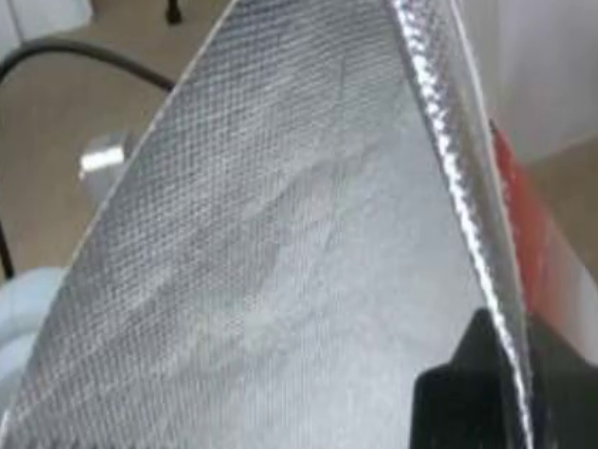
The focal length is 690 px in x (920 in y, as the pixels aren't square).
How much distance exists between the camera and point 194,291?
0.168 m

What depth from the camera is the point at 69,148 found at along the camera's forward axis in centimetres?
209.0

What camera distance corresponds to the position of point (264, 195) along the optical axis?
0.166 meters

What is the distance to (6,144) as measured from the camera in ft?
7.221

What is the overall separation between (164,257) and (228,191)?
0.018 m

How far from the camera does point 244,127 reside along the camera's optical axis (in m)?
0.162

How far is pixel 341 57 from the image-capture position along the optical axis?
0.514 ft

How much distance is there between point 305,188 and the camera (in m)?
0.166

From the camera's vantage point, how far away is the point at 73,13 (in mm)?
2857

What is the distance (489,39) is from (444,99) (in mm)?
786

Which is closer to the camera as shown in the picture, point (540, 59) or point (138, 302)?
point (138, 302)

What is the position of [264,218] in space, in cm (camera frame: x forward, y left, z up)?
(16.7, 0.7, 0.1)

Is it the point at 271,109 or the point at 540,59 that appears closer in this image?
the point at 271,109

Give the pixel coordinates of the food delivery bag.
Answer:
(251, 280)

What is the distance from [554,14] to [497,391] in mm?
1361

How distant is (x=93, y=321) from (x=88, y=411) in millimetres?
15

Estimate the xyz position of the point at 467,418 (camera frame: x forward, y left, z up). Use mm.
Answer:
(105, -26, -23)
